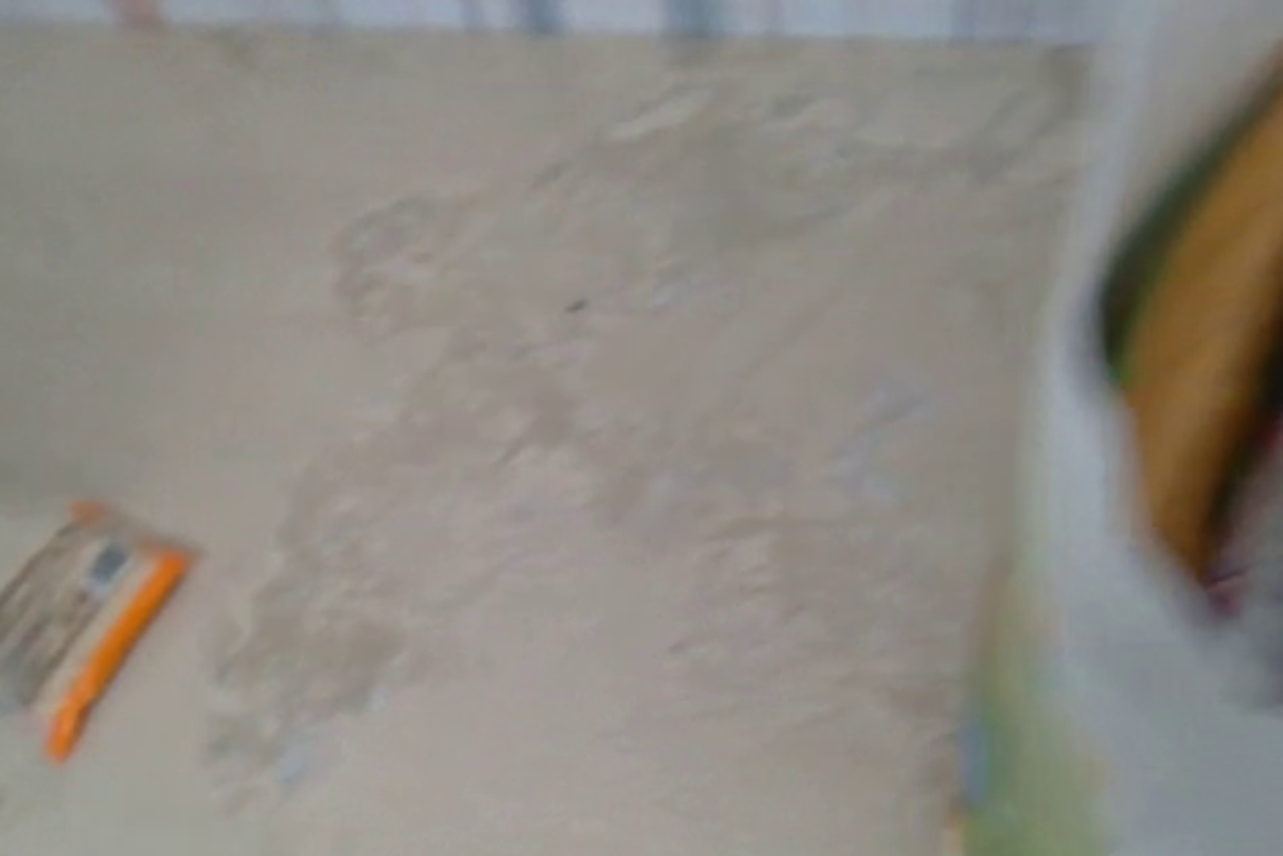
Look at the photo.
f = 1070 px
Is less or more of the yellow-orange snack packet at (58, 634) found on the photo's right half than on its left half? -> less
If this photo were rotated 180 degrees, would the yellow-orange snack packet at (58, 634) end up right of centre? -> yes
